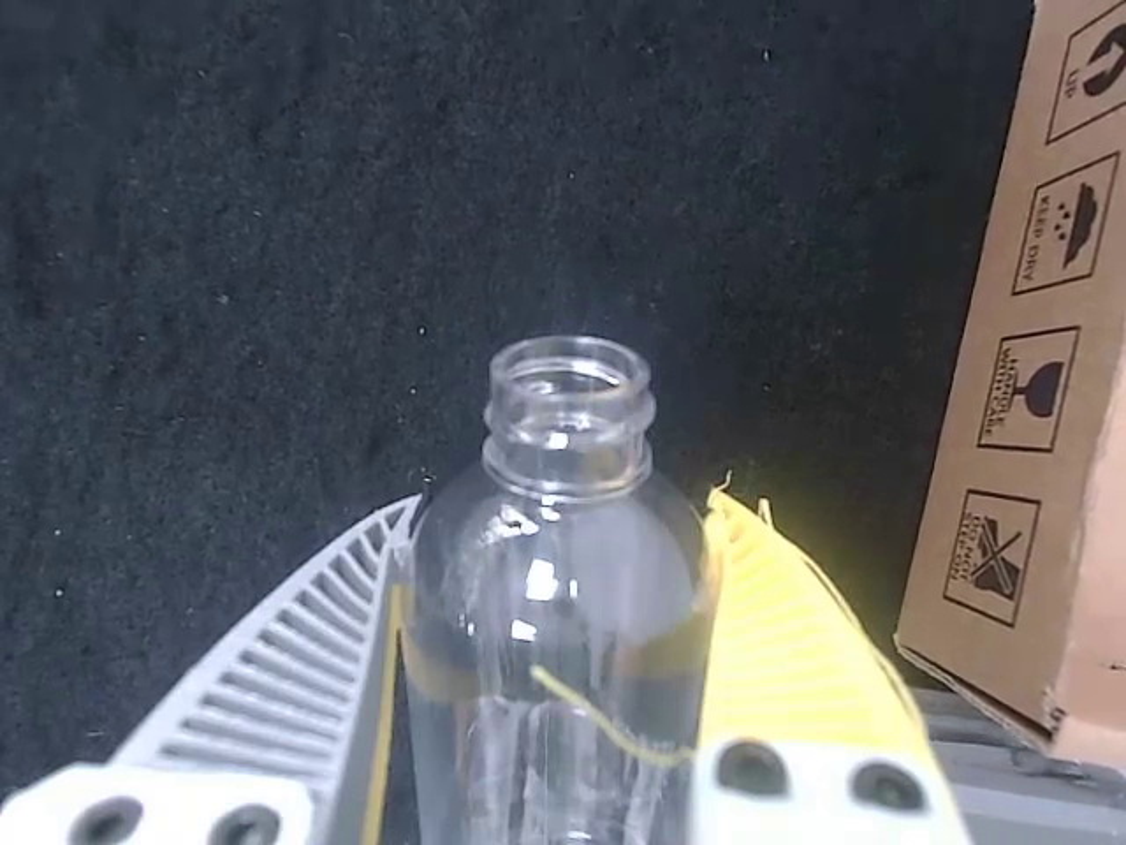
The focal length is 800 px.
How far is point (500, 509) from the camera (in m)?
0.11
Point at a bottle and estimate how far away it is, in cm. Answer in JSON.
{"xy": [560, 608], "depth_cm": 10.3}
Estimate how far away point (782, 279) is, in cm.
17.8
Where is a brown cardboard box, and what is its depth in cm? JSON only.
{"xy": [1014, 606], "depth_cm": 13.0}
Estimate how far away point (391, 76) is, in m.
0.17
